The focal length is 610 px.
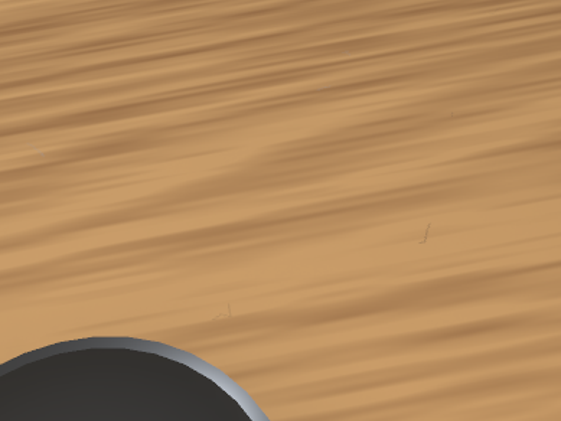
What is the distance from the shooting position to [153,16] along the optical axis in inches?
10.23

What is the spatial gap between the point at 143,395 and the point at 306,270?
60mm

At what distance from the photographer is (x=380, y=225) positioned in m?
0.186

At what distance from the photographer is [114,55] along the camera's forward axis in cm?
24.5

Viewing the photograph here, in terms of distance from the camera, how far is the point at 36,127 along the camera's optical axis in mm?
221

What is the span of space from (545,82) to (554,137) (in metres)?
0.027

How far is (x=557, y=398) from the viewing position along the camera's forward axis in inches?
5.90

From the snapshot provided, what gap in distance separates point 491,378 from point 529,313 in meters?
0.023

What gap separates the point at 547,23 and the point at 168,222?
0.539ft

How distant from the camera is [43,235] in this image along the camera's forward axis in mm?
190

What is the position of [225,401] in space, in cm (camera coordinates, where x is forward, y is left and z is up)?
(13.1, 1.2, -4.2)

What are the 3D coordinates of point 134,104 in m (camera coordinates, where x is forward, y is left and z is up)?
(0.226, 0.054, 0.039)

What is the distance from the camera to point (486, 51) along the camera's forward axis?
234 mm

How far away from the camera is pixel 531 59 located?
23.0cm

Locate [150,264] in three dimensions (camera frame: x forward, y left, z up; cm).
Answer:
(18.1, 3.9, -1.6)

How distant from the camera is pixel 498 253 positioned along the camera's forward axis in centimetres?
17.8
